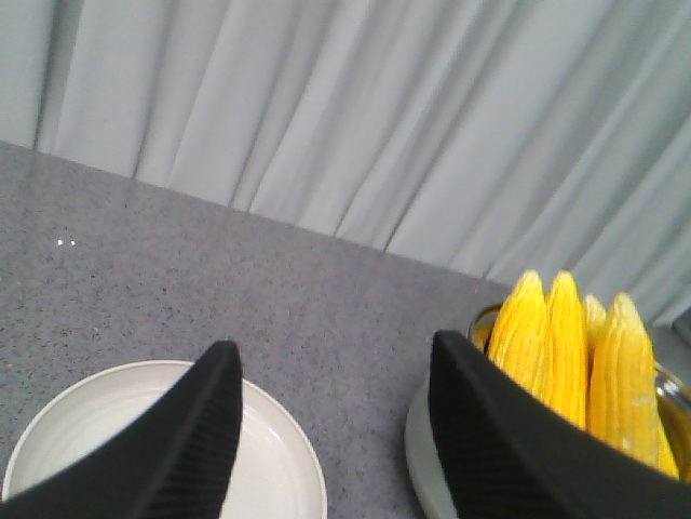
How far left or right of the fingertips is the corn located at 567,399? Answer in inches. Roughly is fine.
right by 7 inches

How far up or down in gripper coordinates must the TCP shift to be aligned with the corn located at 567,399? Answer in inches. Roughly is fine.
down by 8 inches

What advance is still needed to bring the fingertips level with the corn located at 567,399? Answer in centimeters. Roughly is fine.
25 centimeters

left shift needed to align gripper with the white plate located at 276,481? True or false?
true

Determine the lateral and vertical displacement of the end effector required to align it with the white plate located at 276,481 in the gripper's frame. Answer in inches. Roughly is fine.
left by 1 inch; down by 9 inches

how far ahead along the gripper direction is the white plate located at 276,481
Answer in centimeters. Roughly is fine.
20 centimeters

